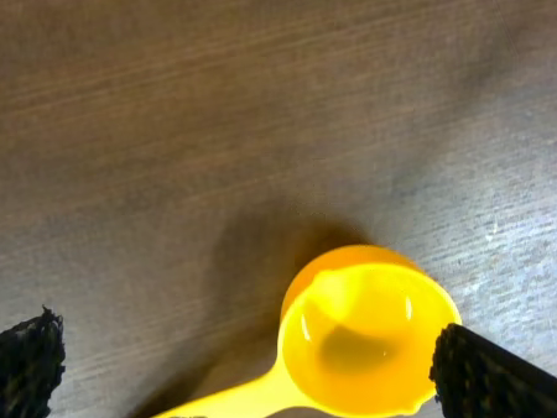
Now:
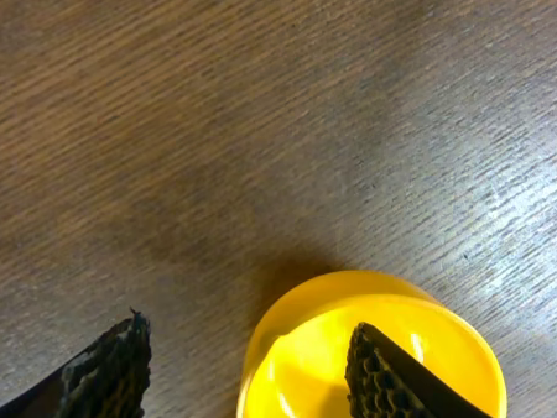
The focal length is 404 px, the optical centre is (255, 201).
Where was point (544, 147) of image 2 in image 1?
[542, 200]
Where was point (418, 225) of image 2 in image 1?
[433, 230]
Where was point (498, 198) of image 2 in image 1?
[496, 227]
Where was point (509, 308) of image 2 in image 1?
[477, 307]
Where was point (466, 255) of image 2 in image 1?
[459, 261]
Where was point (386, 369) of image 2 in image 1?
on the gripper
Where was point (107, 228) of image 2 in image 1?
[216, 169]
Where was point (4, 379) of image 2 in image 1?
[115, 255]
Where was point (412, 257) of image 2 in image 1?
[421, 252]
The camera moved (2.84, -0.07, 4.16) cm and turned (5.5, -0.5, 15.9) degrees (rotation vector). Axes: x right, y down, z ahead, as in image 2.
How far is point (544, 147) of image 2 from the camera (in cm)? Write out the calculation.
In image 1: (542, 200)
Lens distortion: small
Corrected for the turn = (542, 200) rotated by (-5.5, 0.5, -15.9) degrees = (540, 159)
Disparity in y = 159 - 147 = 12 px
Pixels from centre = 159 - 201 = -42 px
Depth = (focal length * move down - pixels from centre * move ahead) / disparity = (404 * (-0.07) - (-42) * 4.16) / 12 = (-28.28 - (-174.72)) / 12 = 146.44 / 12 = 12.2 cm
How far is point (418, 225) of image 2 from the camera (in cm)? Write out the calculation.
In image 1: (433, 230)
Lens distortion: small
Corrected for the turn = (433, 230) rotated by (-5.5, 0.5, -15.9) degrees = (445, 218)
Disparity in x = 445 - 418 = 27 px
Pixels from centre = 445 - 255 = 190 px
Depth = (focal length * move right - pixels from centre * move ahead) / disparity = (404 * 2.84 - 190 * 4.16) / 27 = (1147.36 - 790.4) / 27 = 356.96 / 27 = 13.2 cm
